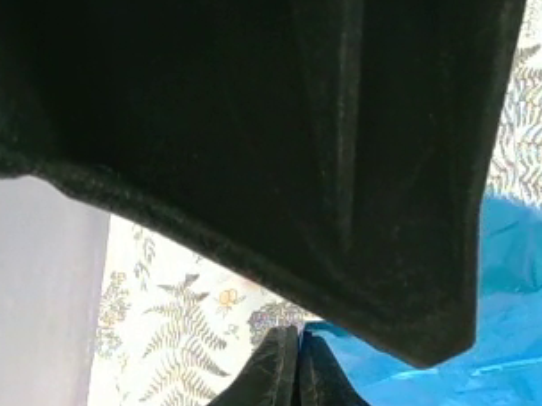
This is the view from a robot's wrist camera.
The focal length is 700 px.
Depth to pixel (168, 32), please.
About 79 mm
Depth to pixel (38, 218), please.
About 607 mm
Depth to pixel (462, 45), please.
About 93 mm
